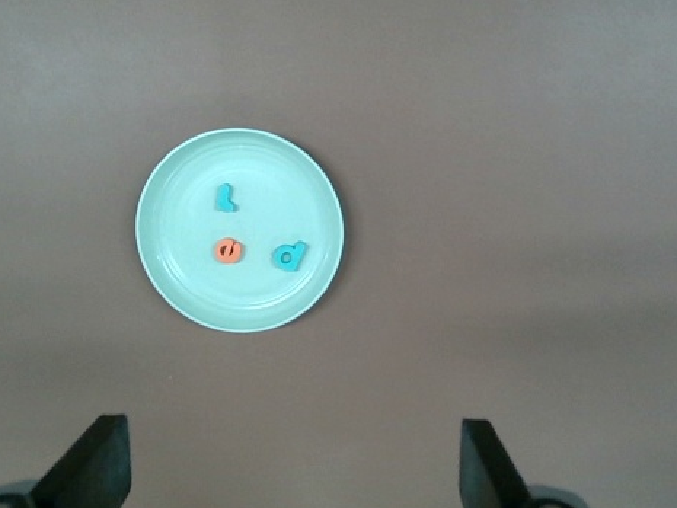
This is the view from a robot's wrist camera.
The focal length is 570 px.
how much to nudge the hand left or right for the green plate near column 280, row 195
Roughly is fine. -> left by 4 centimetres
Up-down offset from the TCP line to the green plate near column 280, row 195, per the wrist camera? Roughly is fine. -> up by 4 centimetres
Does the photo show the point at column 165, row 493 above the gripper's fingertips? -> no
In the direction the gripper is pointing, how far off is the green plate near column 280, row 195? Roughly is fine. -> 40 centimetres
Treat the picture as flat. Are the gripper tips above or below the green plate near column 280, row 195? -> below
